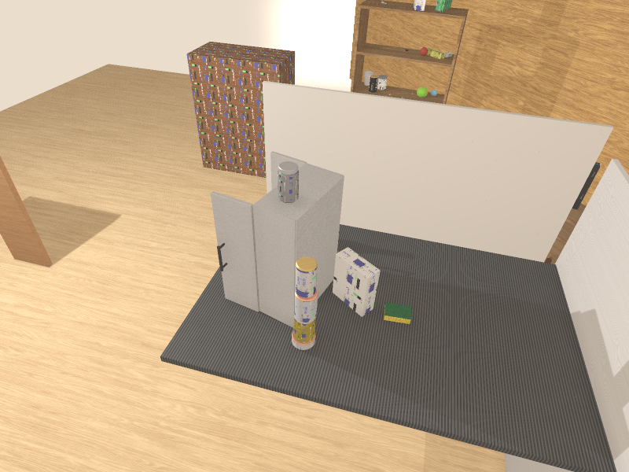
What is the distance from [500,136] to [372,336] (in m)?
1.01

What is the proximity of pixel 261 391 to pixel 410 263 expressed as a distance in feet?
3.61

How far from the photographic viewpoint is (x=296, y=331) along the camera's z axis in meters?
1.41

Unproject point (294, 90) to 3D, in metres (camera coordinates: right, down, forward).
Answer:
(-0.090, -0.655, 1.862)

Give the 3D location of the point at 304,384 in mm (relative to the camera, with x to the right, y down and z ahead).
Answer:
(-32, 484, 1348)

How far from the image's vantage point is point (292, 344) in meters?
1.46

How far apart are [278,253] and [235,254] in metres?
0.19

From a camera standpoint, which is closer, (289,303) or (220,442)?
(289,303)

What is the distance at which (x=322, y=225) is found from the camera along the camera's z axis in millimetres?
1415

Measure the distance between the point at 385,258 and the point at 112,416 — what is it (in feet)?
5.25

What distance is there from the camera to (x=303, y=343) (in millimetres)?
1432

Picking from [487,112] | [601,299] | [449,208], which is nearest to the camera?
[601,299]

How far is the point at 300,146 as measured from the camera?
2024 millimetres

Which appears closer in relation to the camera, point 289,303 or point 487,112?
point 289,303

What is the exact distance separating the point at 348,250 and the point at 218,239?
0.48 meters

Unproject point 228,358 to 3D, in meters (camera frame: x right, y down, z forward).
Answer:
(-0.295, 0.419, 1.414)

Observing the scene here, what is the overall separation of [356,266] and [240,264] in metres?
0.41

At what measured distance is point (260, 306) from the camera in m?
1.56

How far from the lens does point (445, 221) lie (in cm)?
206.7

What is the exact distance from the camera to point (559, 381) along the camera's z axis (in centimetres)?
139.3

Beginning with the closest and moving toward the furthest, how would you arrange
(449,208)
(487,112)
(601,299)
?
(601,299)
(487,112)
(449,208)

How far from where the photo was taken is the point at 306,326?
1375 millimetres

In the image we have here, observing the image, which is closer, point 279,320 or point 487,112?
point 279,320
